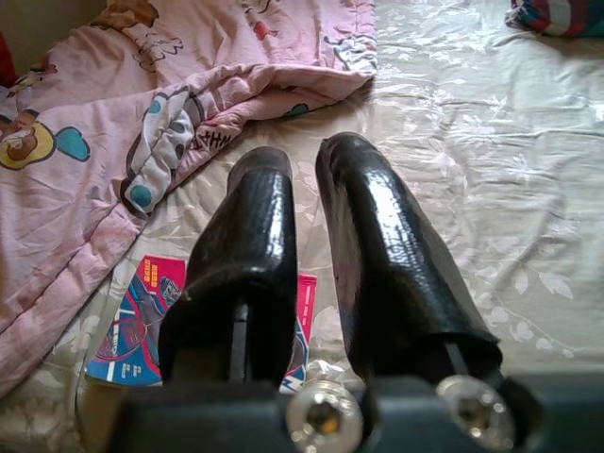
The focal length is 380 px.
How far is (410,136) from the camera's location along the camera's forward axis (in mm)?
628

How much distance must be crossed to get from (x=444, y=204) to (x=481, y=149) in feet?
0.504

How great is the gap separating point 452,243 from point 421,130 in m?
0.238

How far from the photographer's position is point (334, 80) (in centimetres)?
64.3

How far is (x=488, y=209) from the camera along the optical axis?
52.7 cm

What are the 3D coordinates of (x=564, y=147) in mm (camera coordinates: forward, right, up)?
(614, 431, 125)

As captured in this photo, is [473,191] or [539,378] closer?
[539,378]

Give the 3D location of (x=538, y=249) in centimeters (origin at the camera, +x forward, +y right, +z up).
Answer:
(48.1, 30.4, -3.2)

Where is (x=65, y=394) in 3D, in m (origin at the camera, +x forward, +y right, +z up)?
(0.372, -0.231, -0.168)

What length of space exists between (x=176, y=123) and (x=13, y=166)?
0.648ft

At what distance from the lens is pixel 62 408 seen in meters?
0.369

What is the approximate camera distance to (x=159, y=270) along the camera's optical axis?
436 mm

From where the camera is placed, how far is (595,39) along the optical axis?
839 millimetres

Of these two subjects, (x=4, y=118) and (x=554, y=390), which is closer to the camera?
(x=554, y=390)

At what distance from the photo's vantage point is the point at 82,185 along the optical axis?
1.509ft

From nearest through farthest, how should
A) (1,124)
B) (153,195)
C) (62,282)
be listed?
1. (62,282)
2. (153,195)
3. (1,124)

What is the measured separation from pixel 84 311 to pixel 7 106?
44.0cm

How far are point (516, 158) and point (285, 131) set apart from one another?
1.220 feet

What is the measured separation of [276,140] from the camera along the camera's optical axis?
61.0cm

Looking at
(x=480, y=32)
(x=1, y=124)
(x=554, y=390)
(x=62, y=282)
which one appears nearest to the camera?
(x=554, y=390)

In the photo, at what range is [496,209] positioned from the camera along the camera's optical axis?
20.68 inches

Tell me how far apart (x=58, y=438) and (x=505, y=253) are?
533mm

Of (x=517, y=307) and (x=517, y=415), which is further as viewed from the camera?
(x=517, y=307)
